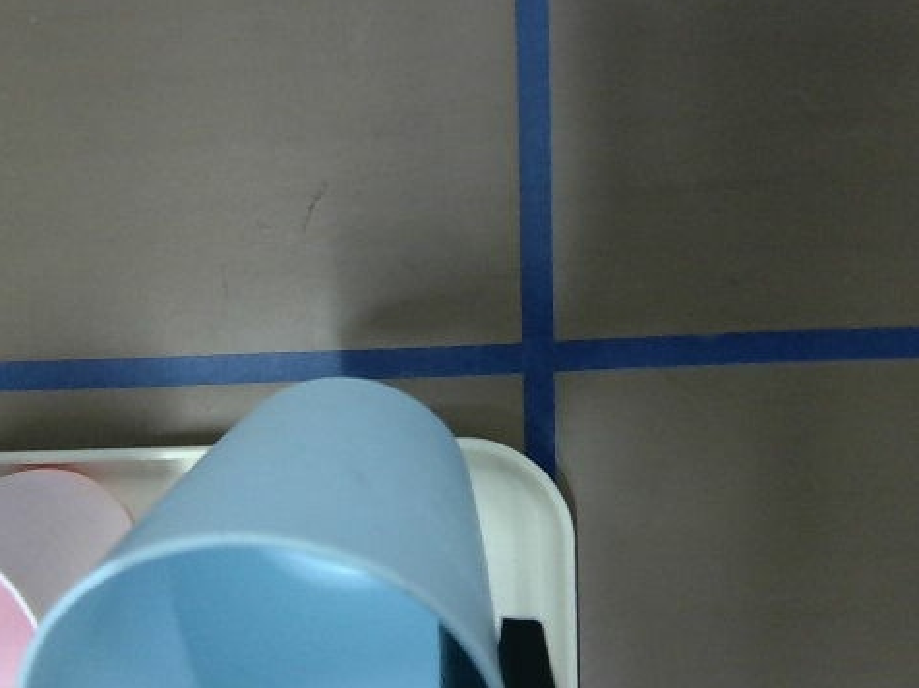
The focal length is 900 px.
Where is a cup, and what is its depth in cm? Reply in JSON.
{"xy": [264, 619], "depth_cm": 20.1}
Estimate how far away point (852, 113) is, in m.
0.29
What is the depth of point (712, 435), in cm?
30.6
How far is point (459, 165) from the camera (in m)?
0.30
